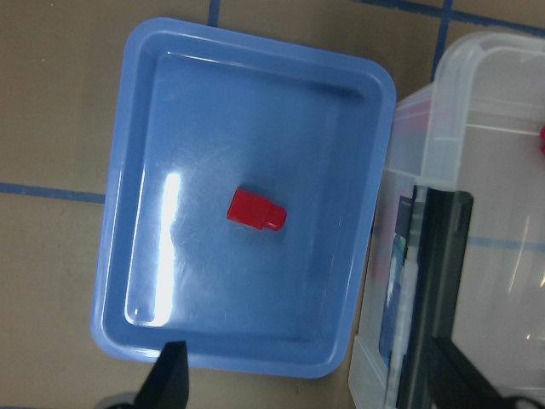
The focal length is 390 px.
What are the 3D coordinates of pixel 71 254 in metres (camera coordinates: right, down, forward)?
(-0.172, 0.041, 0.334)

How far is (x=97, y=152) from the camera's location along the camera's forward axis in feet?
1.078

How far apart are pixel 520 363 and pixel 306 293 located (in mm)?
268

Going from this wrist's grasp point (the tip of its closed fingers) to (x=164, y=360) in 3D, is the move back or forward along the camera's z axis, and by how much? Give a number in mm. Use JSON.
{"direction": "back", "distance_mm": 30}

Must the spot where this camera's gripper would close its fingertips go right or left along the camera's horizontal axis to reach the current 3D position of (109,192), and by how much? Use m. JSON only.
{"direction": "left", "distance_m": 0.141}

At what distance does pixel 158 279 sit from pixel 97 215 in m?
0.077

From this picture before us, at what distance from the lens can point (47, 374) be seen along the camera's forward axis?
339 mm

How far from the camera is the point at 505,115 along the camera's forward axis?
1.269ft

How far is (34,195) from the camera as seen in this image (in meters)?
0.323

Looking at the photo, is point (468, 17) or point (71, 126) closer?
point (71, 126)

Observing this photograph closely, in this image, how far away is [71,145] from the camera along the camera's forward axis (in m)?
0.324

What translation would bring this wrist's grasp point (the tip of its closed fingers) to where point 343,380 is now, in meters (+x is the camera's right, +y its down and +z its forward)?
(0.058, 0.122, 0.246)

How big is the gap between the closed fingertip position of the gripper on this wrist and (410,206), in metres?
0.177

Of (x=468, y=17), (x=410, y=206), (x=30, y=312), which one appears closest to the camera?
(x=410, y=206)

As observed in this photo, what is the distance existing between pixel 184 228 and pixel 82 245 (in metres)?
0.086

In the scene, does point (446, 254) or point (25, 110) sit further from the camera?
point (25, 110)

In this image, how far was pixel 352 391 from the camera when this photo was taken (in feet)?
1.293

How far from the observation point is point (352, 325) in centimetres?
39.7

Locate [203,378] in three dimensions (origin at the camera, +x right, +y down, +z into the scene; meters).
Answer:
(-0.068, 0.164, 0.375)

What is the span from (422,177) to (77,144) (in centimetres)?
27.4

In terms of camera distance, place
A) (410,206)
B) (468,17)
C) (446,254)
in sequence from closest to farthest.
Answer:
1. (446,254)
2. (410,206)
3. (468,17)

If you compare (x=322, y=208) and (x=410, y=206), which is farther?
(x=322, y=208)

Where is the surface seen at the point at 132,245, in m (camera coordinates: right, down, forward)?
(-0.124, 0.035, 0.345)

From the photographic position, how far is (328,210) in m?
0.379

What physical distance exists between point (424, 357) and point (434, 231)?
91mm

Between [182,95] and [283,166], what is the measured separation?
4.22 inches

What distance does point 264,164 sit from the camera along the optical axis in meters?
0.360
